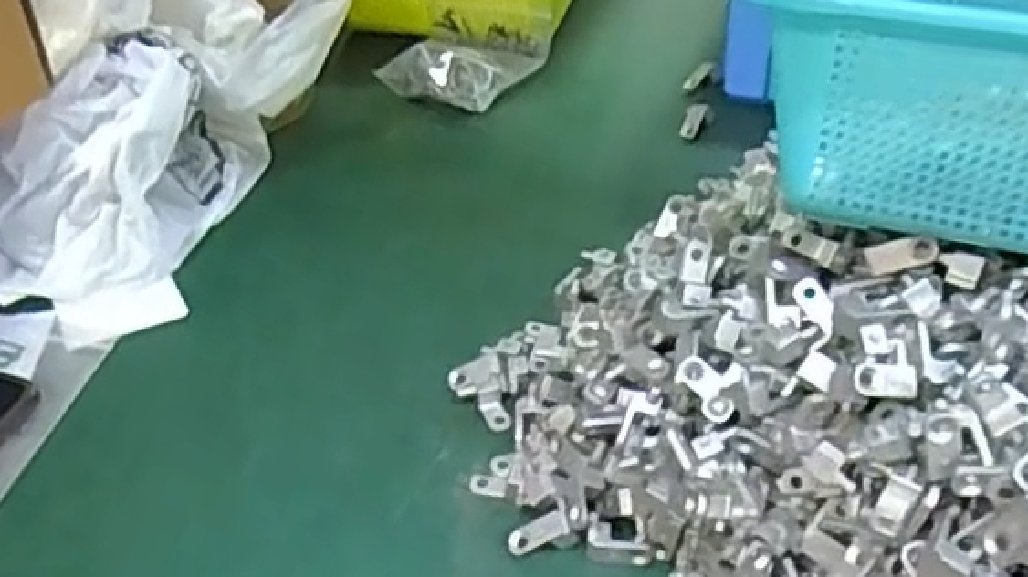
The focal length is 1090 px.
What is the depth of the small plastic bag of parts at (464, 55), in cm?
65.2
